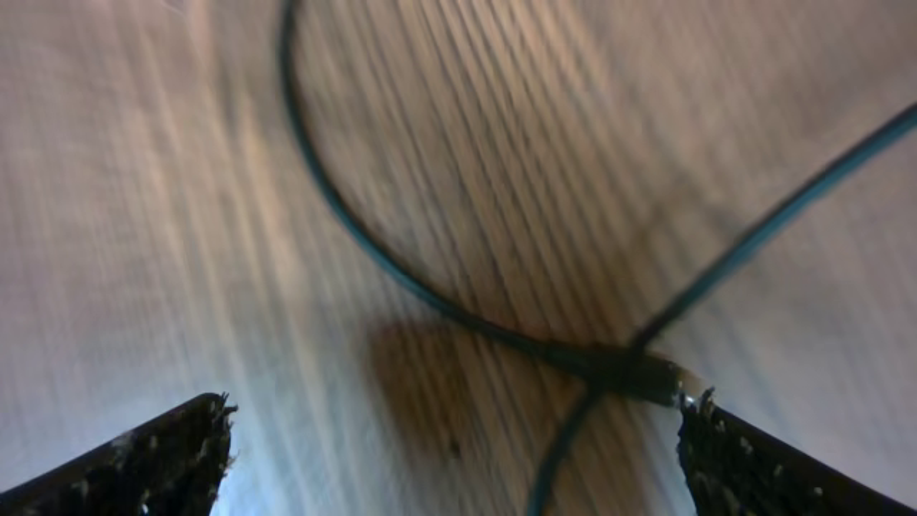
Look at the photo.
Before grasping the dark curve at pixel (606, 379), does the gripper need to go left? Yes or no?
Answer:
No
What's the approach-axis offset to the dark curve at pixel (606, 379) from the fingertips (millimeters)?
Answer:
29mm.
